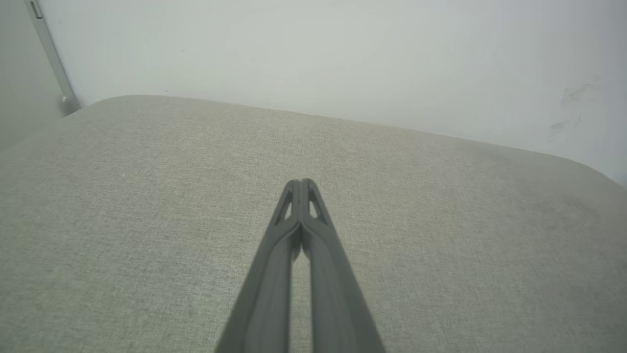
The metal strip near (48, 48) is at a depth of 0.583 m.
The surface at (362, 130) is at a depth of 0.458 m.
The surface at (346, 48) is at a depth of 0.578 m.
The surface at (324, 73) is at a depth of 0.614 m.
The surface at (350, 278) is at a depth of 0.063 m.
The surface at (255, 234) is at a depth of 0.227 m.
